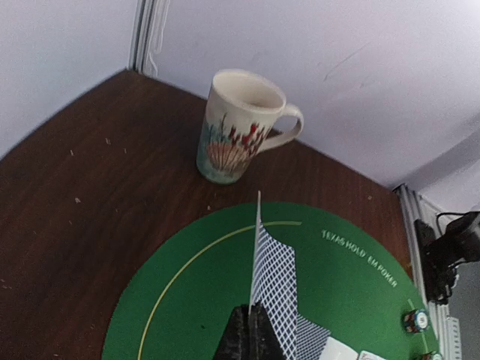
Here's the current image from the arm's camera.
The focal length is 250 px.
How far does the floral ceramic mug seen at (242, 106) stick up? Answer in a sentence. Its top is 0.137 m up.
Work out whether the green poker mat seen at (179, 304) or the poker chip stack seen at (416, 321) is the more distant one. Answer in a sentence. My answer is the poker chip stack.
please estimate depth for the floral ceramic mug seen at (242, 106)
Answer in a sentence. The camera is 0.257 m from the floral ceramic mug seen at (242, 106).
